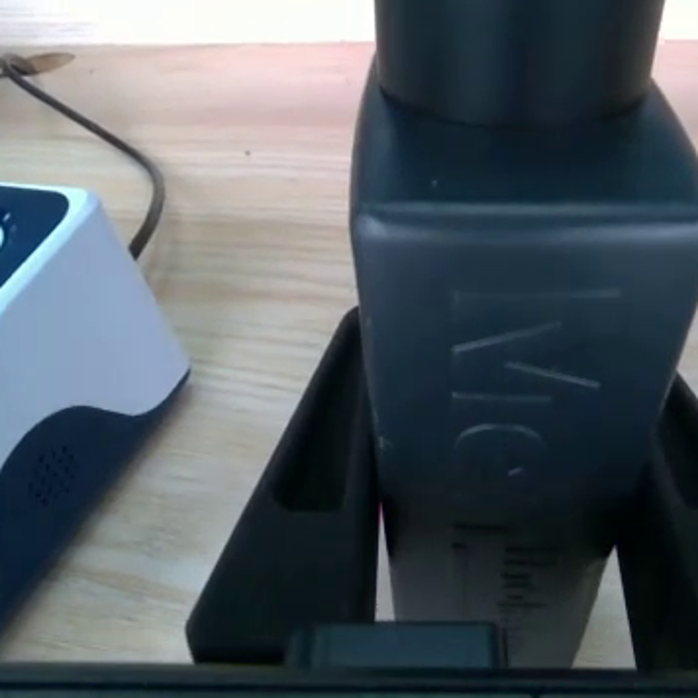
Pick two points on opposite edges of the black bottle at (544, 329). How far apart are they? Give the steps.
Actual size ≈ 3.2 cm
Opposite edges: (363, 329), (687, 329)
Size in pixels = 687 − 363 = 324 px
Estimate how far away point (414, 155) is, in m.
0.061
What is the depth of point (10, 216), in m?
0.149
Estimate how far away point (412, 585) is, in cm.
10.0
